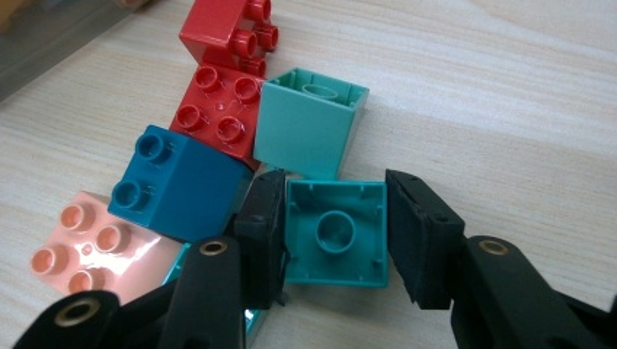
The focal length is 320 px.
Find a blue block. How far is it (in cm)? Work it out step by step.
Position in the image: (175, 181)
Edges: (159, 232), (201, 144)
Size in the image = √((201 - 159)² + (232 - 144)²) = 98 px
True size ≈ 3.1 cm
Distance = focal length · true size / size in the image = 320 · 3.1 / 98 = 10.1 cm
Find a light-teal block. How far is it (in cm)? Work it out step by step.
Position in the image: (310, 127)
Edges: (260, 111), (351, 137)
Size in the image = √((351 - 260)² + (137 - 111)²) = 95 px
True size ≈ 3.1 cm
Distance = focal length · true size / size in the image = 320 · 3.1 / 95 = 10.4 cm
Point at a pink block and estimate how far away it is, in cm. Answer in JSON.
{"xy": [93, 242], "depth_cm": 10.4}
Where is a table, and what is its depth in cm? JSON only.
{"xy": [511, 95], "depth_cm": 12.7}
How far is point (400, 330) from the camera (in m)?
0.110
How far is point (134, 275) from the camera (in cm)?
10.5
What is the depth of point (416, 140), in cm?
12.6
